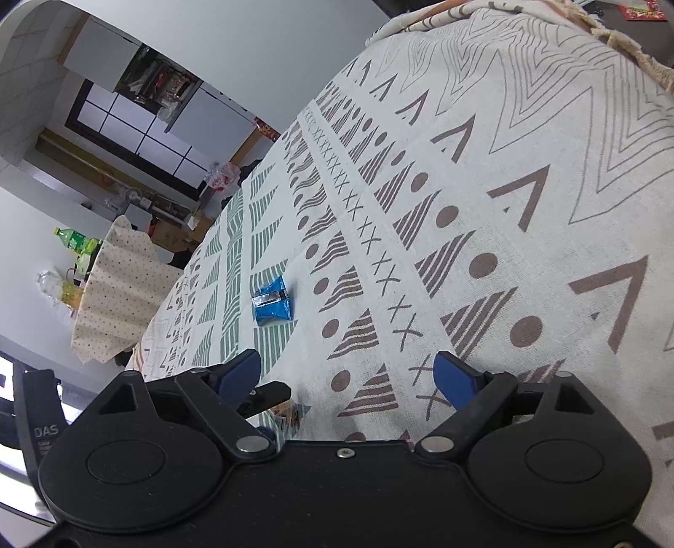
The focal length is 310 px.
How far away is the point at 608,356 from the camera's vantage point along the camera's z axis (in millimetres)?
92

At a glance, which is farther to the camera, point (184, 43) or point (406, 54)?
point (184, 43)

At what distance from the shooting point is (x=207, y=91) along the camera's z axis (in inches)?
77.96

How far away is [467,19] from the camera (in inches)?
7.96

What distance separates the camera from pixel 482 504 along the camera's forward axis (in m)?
0.038

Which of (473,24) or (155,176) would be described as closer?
(473,24)

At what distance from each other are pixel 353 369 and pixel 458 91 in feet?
0.763

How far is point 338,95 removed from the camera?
0.401 metres

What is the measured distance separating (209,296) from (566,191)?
0.490 meters

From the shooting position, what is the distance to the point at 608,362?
0.091m

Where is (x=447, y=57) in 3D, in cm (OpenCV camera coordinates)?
(9.0, -19.4, 21.8)

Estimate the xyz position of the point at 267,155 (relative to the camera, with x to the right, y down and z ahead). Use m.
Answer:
(-0.142, -0.220, 0.528)

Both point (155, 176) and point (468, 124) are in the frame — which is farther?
point (155, 176)

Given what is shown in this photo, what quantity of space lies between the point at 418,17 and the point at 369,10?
3.539 feet

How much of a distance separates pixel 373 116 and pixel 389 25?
234 millimetres

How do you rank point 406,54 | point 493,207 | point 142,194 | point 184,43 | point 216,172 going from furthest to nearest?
point 142,194
point 216,172
point 184,43
point 406,54
point 493,207

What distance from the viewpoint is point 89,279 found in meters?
0.762

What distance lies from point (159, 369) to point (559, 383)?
70.8 cm

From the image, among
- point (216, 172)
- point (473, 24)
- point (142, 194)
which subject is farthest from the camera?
point (142, 194)

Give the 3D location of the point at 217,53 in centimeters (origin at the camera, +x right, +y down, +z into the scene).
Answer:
(-54.4, -94.9, 100.3)

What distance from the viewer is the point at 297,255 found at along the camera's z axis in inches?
12.22

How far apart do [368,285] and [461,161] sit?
110mm

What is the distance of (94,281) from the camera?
77.3cm
